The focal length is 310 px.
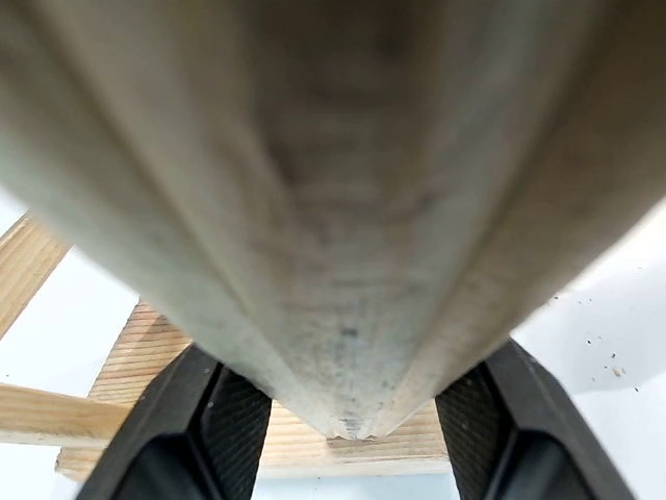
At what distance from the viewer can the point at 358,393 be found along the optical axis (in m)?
0.07

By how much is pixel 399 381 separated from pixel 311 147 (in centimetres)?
5.3

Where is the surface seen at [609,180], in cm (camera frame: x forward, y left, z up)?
(3.7, -3.1, 1.0)

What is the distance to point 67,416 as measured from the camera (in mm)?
149

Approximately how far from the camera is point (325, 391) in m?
0.07

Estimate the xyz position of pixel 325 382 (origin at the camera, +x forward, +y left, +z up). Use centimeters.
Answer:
(6.7, 0.3, -2.4)

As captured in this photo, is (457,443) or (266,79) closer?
(266,79)

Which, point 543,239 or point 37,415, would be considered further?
point 37,415

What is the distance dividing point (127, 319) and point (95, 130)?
270 mm

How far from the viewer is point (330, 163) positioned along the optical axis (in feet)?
0.11

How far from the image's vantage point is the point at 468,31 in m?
0.03

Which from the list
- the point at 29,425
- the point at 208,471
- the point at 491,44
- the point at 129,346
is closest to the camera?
the point at 491,44

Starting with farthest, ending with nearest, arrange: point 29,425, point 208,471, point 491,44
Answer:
point 29,425, point 208,471, point 491,44

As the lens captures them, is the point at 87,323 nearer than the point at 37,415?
No

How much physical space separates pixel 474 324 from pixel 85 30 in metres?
0.06

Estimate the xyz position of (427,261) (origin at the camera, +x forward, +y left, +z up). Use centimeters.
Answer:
(4.4, -1.2, 0.1)

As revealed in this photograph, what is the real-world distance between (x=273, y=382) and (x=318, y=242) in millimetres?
43

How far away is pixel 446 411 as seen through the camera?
75 mm

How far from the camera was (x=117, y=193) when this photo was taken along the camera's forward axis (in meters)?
0.04

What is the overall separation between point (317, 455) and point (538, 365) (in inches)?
4.85

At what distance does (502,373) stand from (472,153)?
4.6cm

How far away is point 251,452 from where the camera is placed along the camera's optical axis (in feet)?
0.24

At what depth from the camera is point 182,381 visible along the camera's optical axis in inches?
2.44
